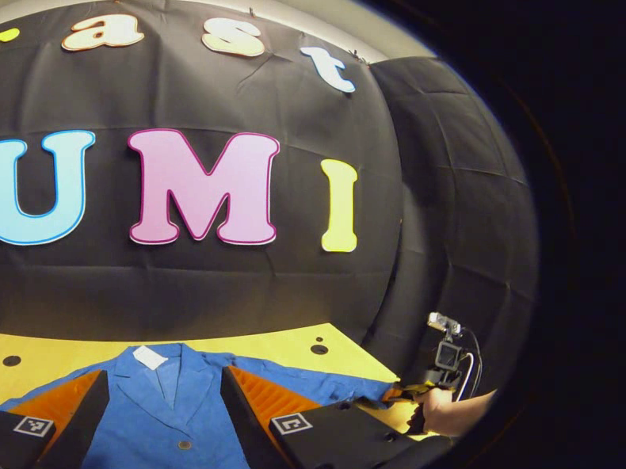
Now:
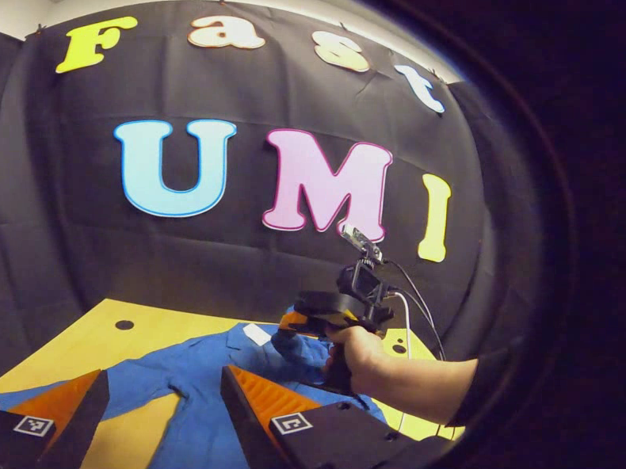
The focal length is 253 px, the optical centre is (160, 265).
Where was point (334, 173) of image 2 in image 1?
[208, 172]
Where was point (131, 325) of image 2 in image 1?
[18, 360]
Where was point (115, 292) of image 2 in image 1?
[2, 327]
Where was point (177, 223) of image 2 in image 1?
[41, 251]
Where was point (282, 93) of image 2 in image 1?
[150, 89]
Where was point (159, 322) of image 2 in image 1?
[45, 355]
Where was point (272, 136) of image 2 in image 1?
[134, 140]
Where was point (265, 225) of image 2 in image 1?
[133, 241]
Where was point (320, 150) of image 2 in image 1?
[190, 149]
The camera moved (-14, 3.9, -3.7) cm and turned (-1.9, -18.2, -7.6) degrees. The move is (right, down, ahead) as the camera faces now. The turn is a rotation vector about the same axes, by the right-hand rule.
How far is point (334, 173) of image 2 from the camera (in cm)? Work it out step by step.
In image 1: (208, 172)
Lens distortion: too large to triangulate
Depth by eye ≈ 49.1 cm
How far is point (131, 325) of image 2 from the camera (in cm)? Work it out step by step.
In image 1: (18, 360)
Lens distortion: too large to triangulate
Depth by eye ≈ 65.6 cm
